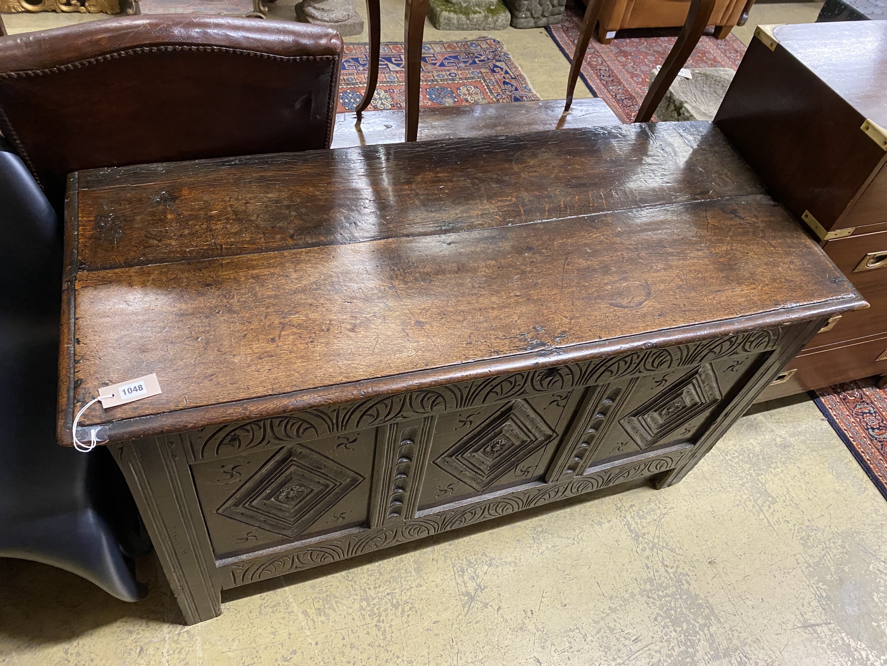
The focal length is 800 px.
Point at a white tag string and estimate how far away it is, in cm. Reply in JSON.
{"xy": [91, 431], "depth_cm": 103.4}
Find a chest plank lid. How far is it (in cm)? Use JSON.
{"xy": [413, 266], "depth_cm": 128.8}
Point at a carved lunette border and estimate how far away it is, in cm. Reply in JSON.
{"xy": [462, 393], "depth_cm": 123.2}
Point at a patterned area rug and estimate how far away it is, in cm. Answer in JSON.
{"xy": [439, 75], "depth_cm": 289.1}
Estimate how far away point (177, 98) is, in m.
1.38
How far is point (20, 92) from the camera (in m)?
1.27
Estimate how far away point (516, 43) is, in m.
3.17
